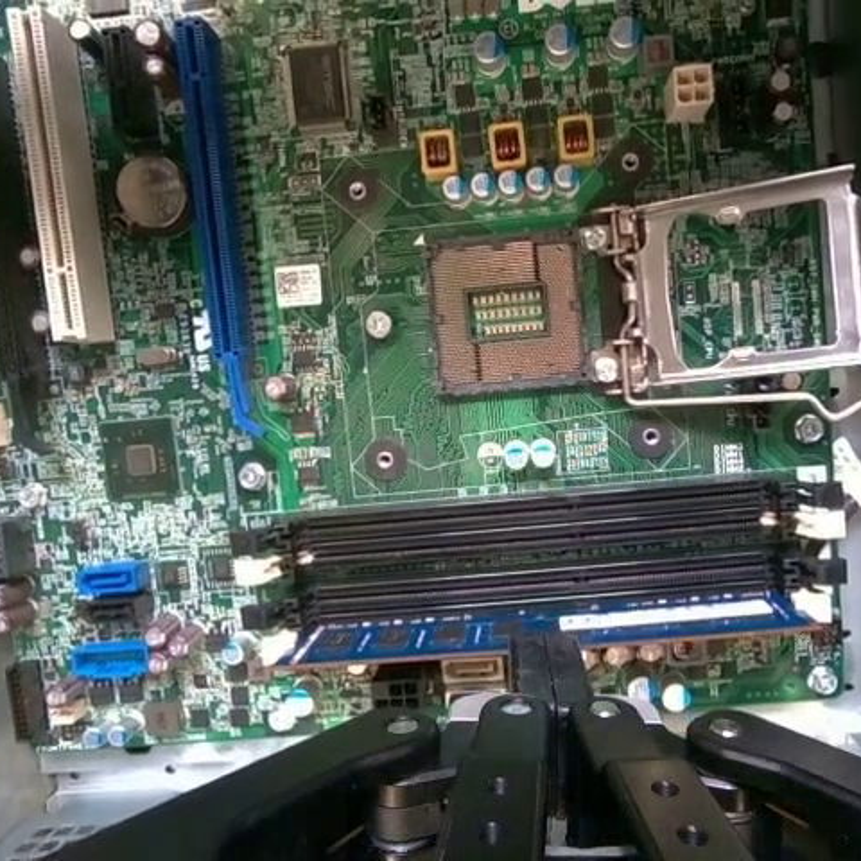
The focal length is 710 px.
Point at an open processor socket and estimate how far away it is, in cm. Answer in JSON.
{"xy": [503, 314], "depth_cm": 19.7}
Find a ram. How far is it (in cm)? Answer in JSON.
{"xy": [420, 643], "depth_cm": 18.8}
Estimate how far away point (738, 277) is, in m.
0.194
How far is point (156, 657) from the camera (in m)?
0.199
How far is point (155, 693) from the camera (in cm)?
21.2
